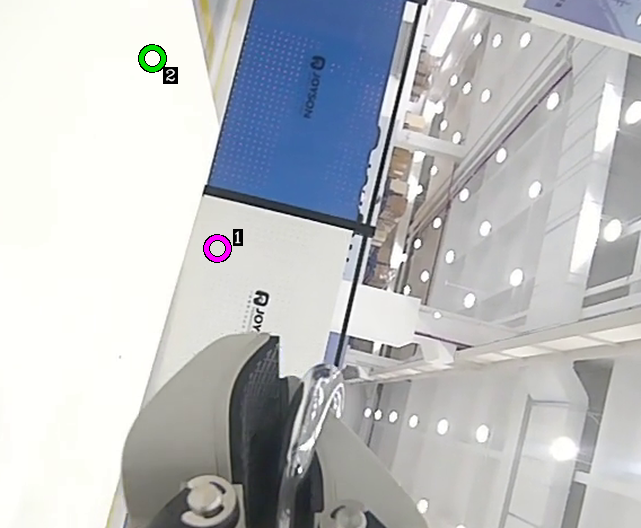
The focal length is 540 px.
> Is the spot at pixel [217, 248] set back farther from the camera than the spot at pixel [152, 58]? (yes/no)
Yes
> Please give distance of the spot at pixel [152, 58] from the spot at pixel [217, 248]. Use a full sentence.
The distance from the spot at pixel [152, 58] to the spot at pixel [217, 248] is 2.75 m.
